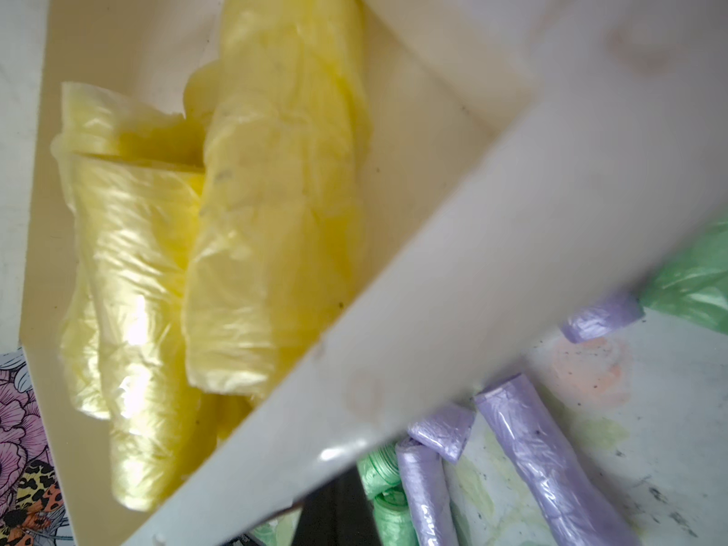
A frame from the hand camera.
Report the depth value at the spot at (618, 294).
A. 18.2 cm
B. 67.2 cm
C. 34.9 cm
A
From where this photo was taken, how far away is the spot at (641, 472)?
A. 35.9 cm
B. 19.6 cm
B
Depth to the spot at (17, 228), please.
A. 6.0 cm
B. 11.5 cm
B
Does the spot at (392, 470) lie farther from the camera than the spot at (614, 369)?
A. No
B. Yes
B
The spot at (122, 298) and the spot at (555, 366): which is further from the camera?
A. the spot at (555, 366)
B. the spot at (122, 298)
A
